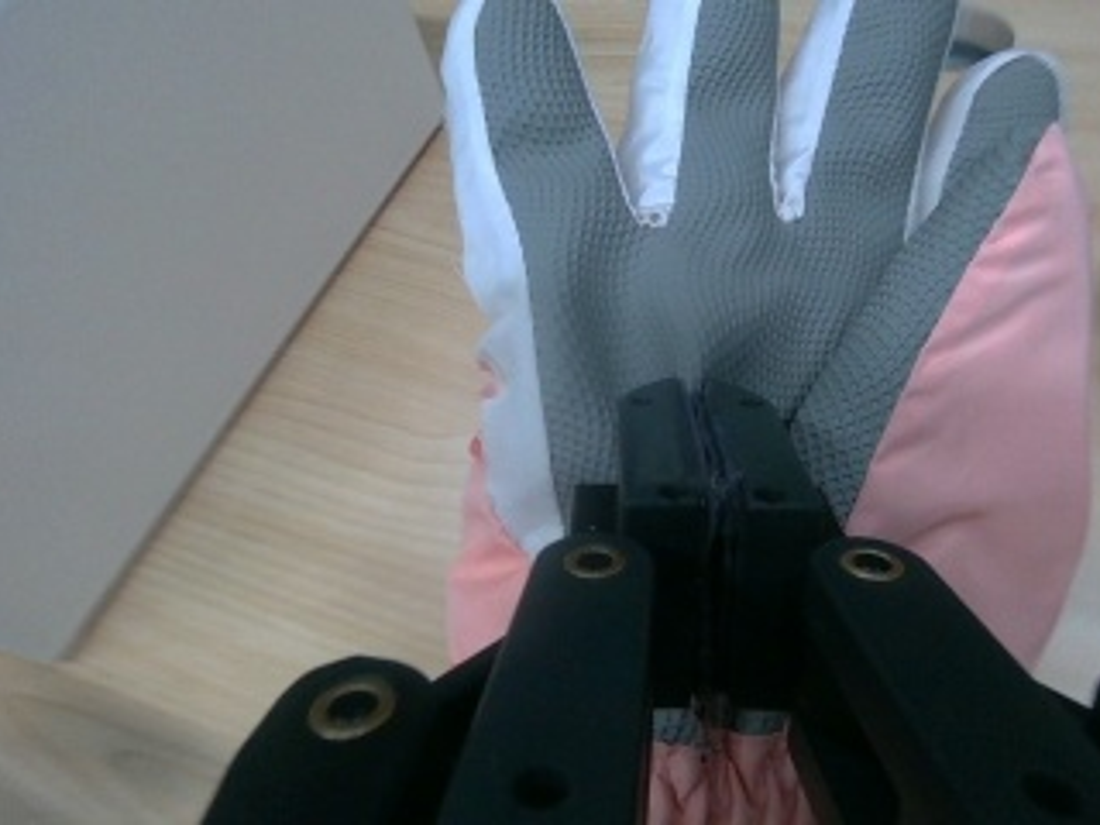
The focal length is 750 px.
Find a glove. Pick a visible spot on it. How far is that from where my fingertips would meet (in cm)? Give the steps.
Where the fingertips would meet: pixel (672, 469), depth ≈ 11.2 cm
Glove: pixel (816, 249), depth ≈ 14.2 cm
Forward = object depth − fingertip depth = 14.2 − 11.2 = 3.0 cm
Right of the fingertips ≈ 3.0 cm
Down from the fingertips ≈ -4.0 cm
Total distance = √(forward² + right² + down²) = √(3.0² + 3.0² + (-4.0)²) = 5.8 cm
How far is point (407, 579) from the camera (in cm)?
23.9
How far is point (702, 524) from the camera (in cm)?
8.1
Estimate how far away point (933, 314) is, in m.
0.12
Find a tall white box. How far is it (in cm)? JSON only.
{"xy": [152, 149], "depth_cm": 22.7}
